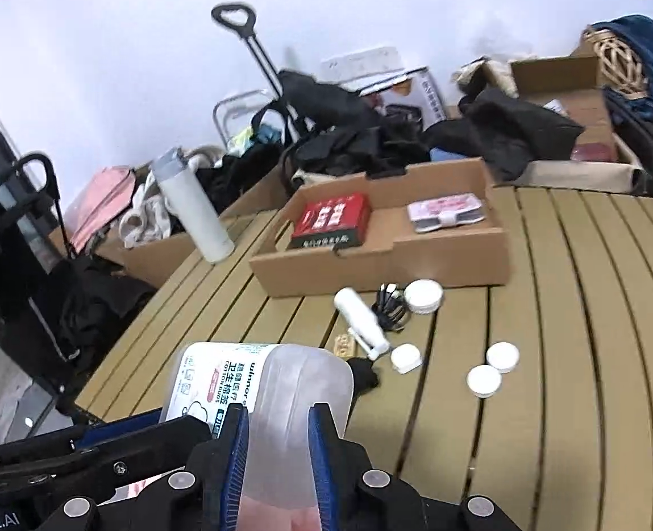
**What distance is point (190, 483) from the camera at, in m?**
~0.065 metres

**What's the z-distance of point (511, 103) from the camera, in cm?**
~47.7 centimetres

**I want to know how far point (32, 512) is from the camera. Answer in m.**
~0.050 metres

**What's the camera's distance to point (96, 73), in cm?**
~120.3 centimetres

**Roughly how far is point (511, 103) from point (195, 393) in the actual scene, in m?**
~0.601 metres

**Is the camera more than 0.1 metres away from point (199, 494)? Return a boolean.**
False

